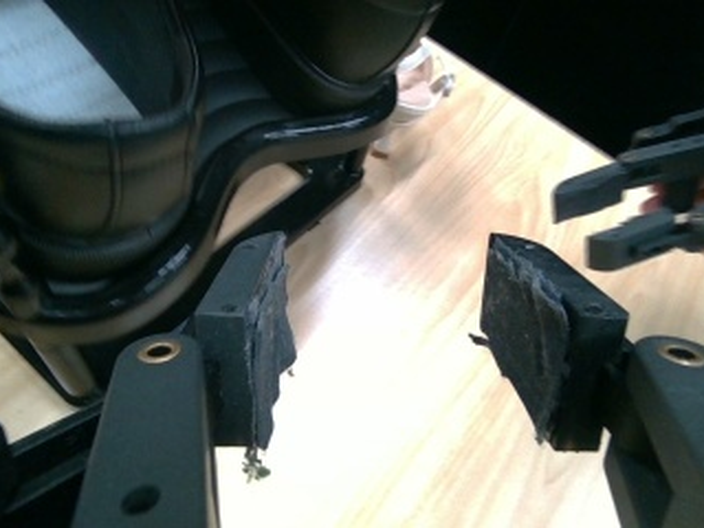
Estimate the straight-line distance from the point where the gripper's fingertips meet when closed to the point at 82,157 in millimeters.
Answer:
92

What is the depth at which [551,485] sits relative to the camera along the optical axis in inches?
11.80

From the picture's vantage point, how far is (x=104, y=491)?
0.158ft

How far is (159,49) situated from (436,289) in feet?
0.827

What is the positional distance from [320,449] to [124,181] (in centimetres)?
19.4

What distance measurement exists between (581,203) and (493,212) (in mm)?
156

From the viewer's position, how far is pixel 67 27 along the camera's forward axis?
0.185 metres

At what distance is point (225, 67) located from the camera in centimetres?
25.6

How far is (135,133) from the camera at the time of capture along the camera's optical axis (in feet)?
0.448

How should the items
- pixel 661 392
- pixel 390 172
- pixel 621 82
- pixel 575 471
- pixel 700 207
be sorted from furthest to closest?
pixel 621 82, pixel 390 172, pixel 575 471, pixel 700 207, pixel 661 392

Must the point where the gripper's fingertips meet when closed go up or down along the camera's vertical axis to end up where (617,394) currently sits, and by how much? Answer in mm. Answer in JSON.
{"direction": "down", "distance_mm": 18}

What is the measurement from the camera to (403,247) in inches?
14.83

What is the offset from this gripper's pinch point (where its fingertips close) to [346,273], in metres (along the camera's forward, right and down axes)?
(0.238, -0.011, 0.005)

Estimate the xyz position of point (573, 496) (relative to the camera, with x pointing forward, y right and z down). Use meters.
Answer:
(0.299, 0.137, 0.145)

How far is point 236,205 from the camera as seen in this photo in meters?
0.359

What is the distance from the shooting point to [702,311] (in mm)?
420

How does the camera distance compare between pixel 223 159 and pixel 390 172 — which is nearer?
pixel 223 159

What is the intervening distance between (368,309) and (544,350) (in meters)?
0.255

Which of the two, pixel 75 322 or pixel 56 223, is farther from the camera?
pixel 75 322

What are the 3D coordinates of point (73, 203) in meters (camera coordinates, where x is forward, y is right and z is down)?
(0.146, -0.087, -0.019)

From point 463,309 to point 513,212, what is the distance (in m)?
0.124

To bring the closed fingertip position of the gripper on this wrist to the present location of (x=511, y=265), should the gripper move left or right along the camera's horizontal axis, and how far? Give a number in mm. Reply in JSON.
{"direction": "right", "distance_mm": 25}

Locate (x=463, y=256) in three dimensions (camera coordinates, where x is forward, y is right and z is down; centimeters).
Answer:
(38.6, 8.9, -0.6)

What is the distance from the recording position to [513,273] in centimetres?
9.5

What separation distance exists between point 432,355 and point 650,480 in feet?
0.867

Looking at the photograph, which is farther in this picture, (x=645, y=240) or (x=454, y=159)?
(x=454, y=159)

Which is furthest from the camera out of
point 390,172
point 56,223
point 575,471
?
point 390,172
